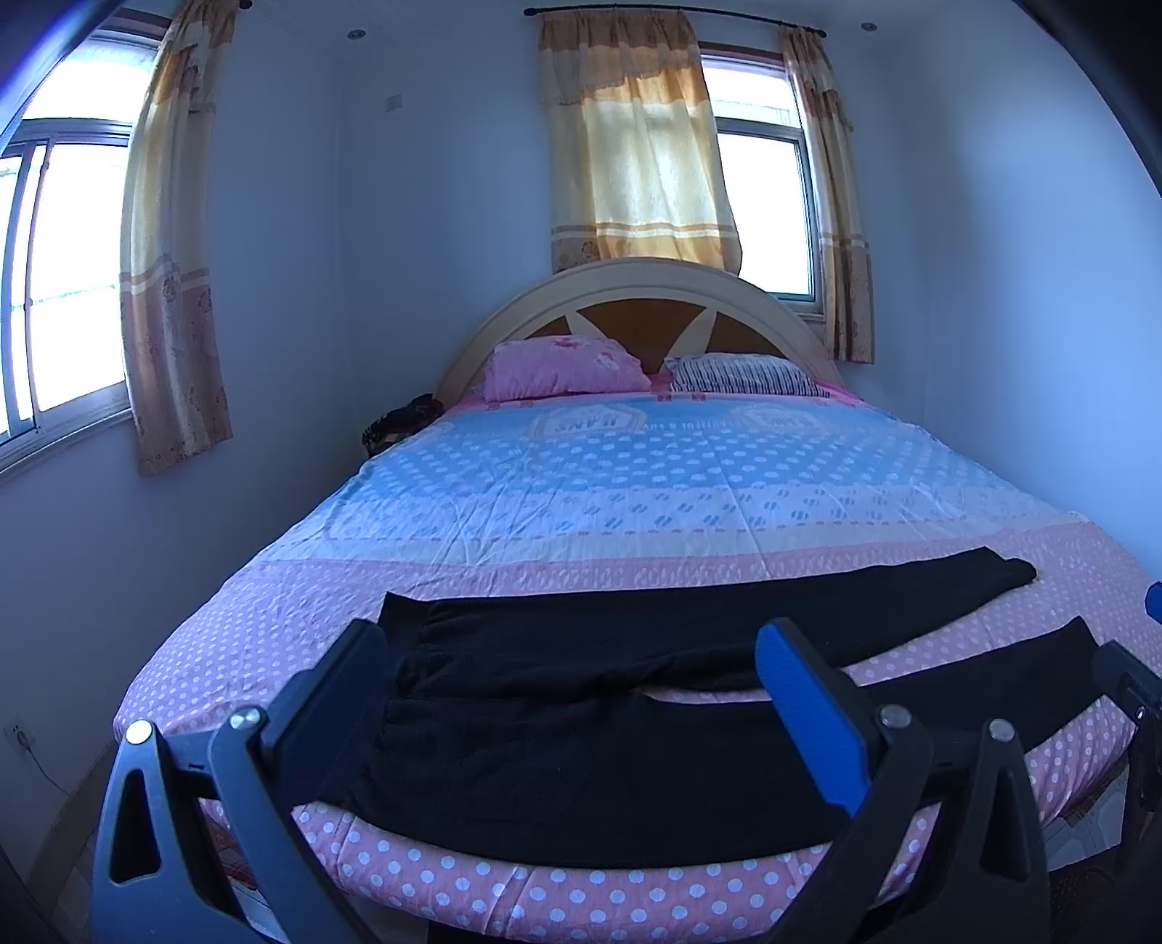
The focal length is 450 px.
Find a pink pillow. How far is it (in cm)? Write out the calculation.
Pixel: (554, 365)
Edges: (485, 371), (638, 361)
Size in pixels = √((638 − 485)² + (371 − 361)²) = 153 px
Real size ≈ 56.6 cm
Distance = focal length × real size ÷ size in pixels = 450 × 56.6 ÷ 153 = 166.5 cm
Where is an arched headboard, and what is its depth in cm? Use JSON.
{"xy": [663, 309], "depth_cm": 178.1}
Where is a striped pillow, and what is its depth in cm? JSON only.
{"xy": [699, 372], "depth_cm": 159.7}
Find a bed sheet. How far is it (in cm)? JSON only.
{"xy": [639, 489], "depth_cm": 76.4}
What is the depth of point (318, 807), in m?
0.24
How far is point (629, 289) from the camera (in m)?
1.76
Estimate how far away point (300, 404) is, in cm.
160.6
